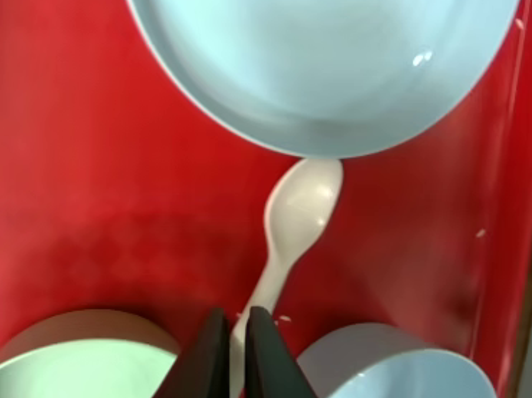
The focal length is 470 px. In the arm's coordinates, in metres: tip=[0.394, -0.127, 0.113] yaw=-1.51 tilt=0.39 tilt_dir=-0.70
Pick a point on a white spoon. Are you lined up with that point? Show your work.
White spoon: at (306, 192)
Where the gripper would land: (167, 194)
Offset right in the picture ≈ 0.063 m
Offset up in the picture ≈ 0.000 m
Picture right, in the arm's axes = (cos(yaw), sin(yaw)) = (cos(-1.51), sin(-1.51)) = (0.061, -0.998)
Picture up, in the arm's axes = (-sin(yaw), cos(yaw)) = (0.998, 0.061)
Move = offset right × picture right + offset up × picture up = 0.063 × (0.061, -0.998) + 0.000 × (0.998, 0.061) = (0.004, -0.063) m
Goal = tip + move = (0.394, -0.127) + (0.004, -0.063) = (0.398, -0.190) m
Length of the move = √(0.004² + (-0.063)²) = 0.063 m
Lined up (within 0.02 m)? 0.063 ≥ 0.02, so no
